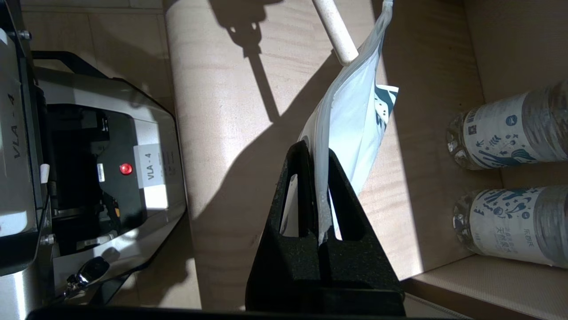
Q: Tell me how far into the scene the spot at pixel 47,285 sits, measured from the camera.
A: 27.4 cm.
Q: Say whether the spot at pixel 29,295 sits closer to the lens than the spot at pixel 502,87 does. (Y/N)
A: Y.
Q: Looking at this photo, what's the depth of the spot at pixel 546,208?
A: 23.3 cm.
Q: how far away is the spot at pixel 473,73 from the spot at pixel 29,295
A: 52.8 cm.
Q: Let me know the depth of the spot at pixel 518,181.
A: 33.2 cm.
